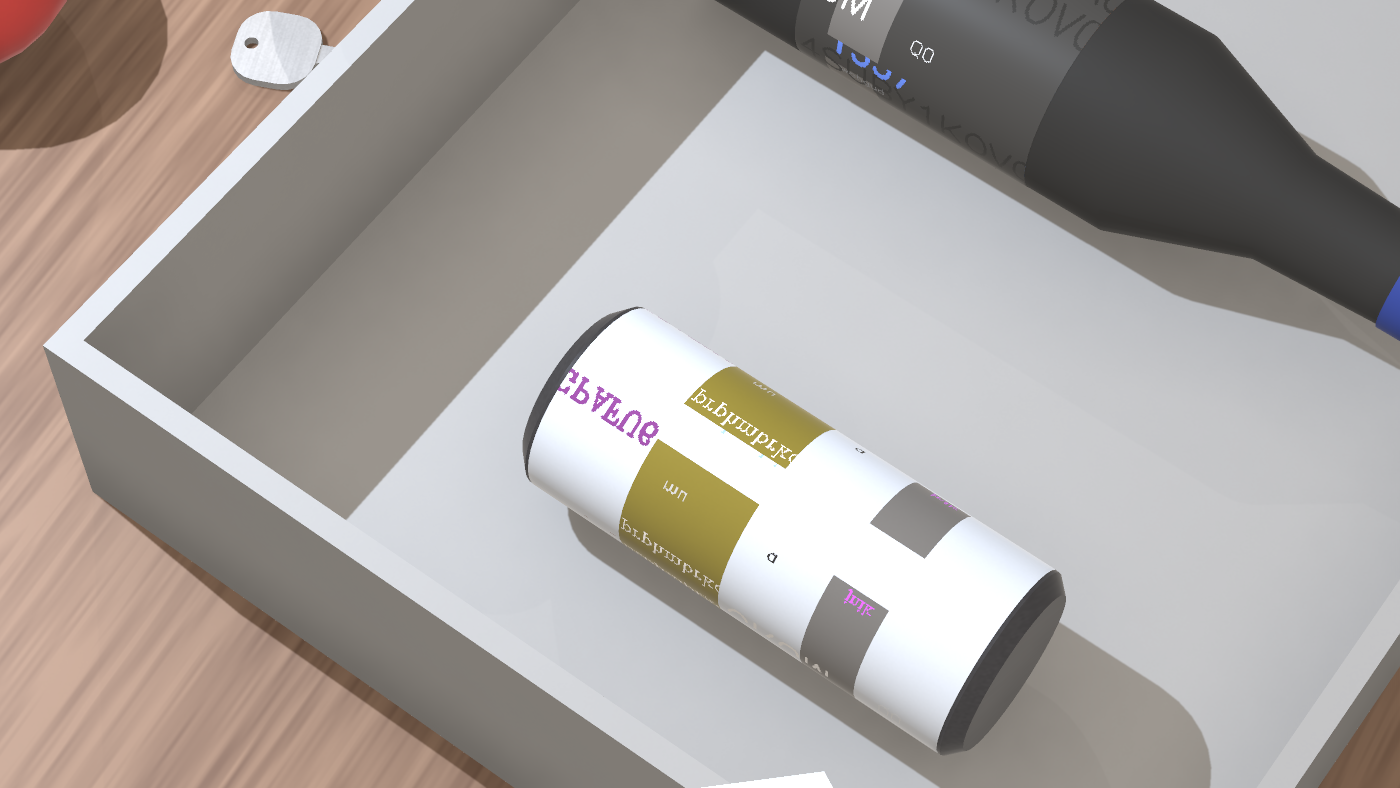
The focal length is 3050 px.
depth reading for the key located at (277, 50): 863 millimeters
the can located at (792, 528) z-depth: 733 millimeters
est. distance the key located at (277, 50) to the can located at (792, 528): 232 millimeters
